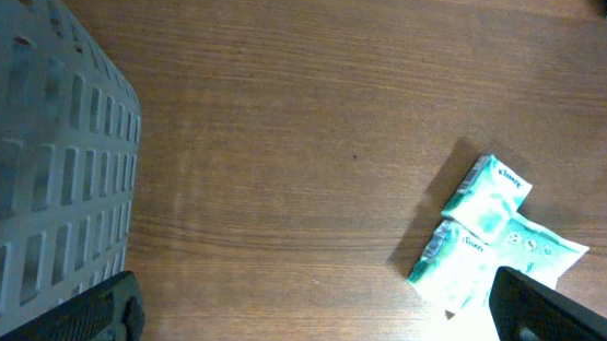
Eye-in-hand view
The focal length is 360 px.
Going 2 inches along the direction the fingers point: short of the grey slotted basket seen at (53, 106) still?
yes
How far apart sideways are the gripper tips and the grey slotted basket, and in what direction (inches)?
4.4 inches left
In the wrist camera's image, what's the vertical gap between the grey slotted basket and the gripper's pointing direction (inches)?
1.1 inches up
